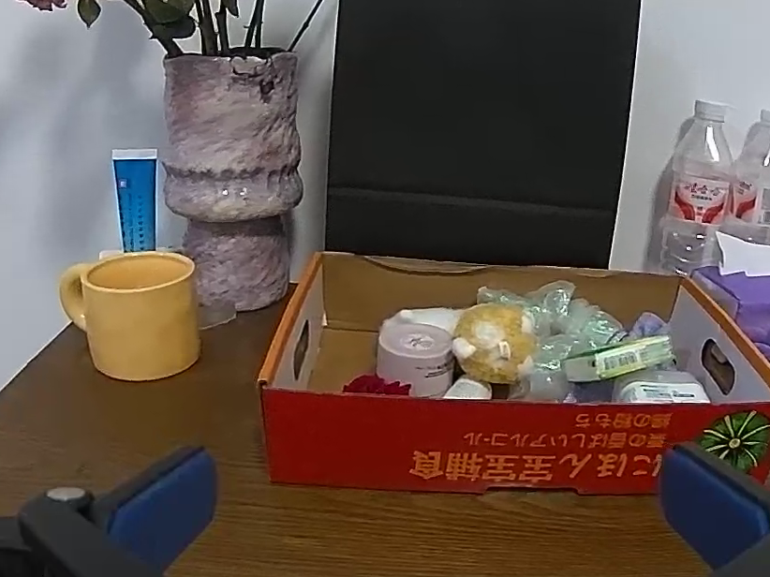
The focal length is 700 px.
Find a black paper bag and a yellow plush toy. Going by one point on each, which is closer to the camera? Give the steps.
Black paper bag: pixel (485, 110), depth ~ 57.5 cm
Yellow plush toy: pixel (495, 341), depth ~ 47.1 cm
Comparison: 47.1 < 57.5
Closer to the camera: yellow plush toy
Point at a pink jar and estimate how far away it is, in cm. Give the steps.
Position in the image: (417, 355)
Edge pixels: (376, 353), (453, 365)
Span in pixels = sqrt((453 - 376)**2 + (365 - 353)**2) = 78 px
True span ~ 5.4 cm
Depth = focal length * true span / span in pixels = 700 * 5.4 / 78 = 48.5 cm
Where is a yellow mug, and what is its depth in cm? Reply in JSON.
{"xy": [139, 318], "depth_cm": 49.1}
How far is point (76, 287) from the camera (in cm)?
54.4
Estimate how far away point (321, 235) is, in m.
0.727
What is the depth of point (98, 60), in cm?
66.9
